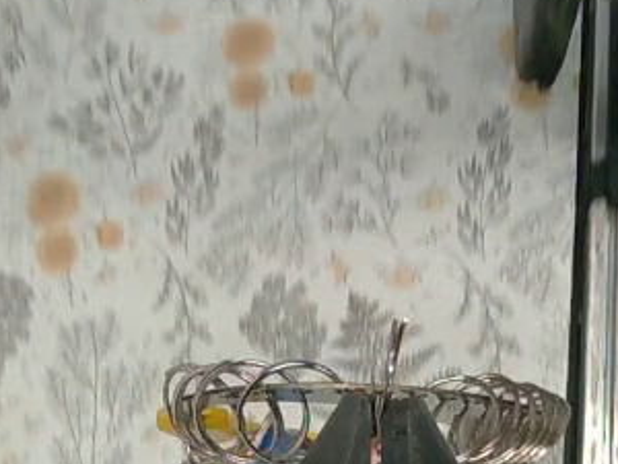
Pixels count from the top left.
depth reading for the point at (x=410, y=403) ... 5.1 inches
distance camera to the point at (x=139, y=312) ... 21.8 inches
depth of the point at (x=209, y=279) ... 21.8 inches
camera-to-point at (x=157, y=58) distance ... 24.7 inches
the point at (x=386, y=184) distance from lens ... 21.8 inches
